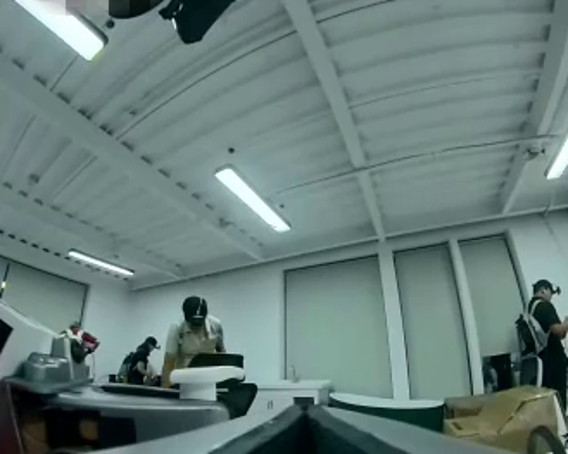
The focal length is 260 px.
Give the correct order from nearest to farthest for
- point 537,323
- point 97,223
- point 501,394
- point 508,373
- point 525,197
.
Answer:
point 501,394 → point 537,323 → point 508,373 → point 525,197 → point 97,223

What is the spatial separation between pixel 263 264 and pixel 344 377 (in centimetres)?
225.8

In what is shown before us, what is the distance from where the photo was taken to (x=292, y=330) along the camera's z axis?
372.2 centimetres

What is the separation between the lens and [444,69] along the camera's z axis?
5.465ft

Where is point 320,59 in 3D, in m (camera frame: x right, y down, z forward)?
(0.215, -1.085, 1.589)

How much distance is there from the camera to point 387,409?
2.034m

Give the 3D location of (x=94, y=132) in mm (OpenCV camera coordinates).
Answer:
(-1681, -905, 2084)

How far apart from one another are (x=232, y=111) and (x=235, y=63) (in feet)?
1.394

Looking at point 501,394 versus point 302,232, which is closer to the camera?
point 501,394

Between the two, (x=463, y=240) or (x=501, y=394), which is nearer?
(x=501, y=394)

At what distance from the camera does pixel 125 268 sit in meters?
4.444

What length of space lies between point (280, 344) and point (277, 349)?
0.099 meters

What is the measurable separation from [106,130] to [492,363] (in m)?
4.858

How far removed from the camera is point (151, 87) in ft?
6.177

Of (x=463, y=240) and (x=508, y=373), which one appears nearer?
(x=508, y=373)

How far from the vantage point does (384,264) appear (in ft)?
11.494

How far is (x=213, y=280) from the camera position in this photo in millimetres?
4785

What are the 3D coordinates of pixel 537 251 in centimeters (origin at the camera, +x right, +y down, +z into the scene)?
(329.4, 15.4, 254.6)

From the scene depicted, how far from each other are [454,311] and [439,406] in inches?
52.12

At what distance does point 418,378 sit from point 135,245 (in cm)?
482.6

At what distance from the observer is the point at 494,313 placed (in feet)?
8.516

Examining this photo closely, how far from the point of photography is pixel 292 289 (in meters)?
4.044

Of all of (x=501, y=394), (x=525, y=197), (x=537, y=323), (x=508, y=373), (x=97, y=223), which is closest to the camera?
(x=501, y=394)
